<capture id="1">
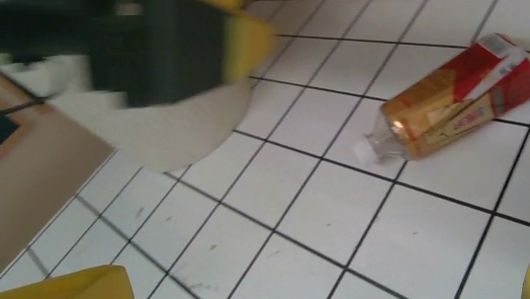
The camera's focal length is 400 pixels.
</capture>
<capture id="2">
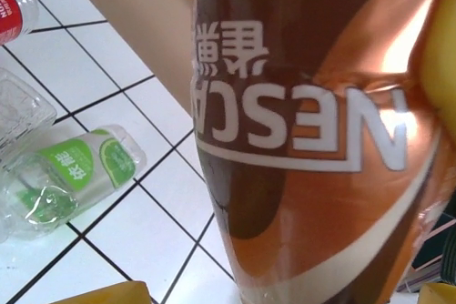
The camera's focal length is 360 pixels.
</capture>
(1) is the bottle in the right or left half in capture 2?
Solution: Left.
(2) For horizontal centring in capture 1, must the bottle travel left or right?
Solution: Left.
